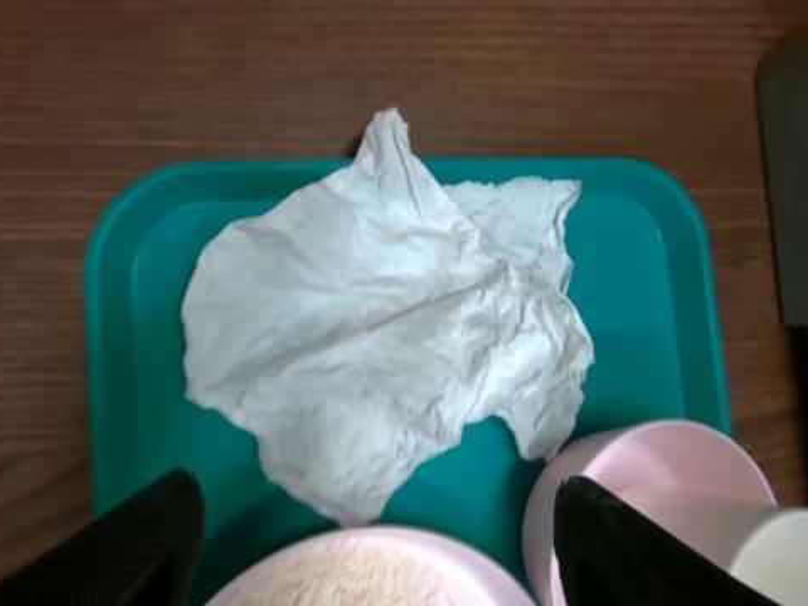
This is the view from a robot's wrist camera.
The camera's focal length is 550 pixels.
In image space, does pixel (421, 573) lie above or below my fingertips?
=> Pixel (421, 573) appears below the fingertips in the photo.
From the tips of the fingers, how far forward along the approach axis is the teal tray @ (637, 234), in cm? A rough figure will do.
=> 21 cm more.
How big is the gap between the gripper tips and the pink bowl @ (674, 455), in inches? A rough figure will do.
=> The fingertips are 8 in from the pink bowl @ (674, 455).
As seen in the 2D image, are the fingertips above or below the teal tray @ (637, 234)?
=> In the 2D image, the fingertips are below the teal tray @ (637, 234).
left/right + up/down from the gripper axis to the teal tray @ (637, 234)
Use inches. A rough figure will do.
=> The sideways and vertical offset from the gripper's axis to the teal tray @ (637, 234) is 5 in to the right and 1 in down.
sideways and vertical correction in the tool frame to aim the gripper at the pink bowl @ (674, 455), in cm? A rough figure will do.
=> In the gripper's own frame, pointing the fingers straight at the pink bowl @ (674, 455) calls for a shift of 13 cm to the right and 9 cm down.
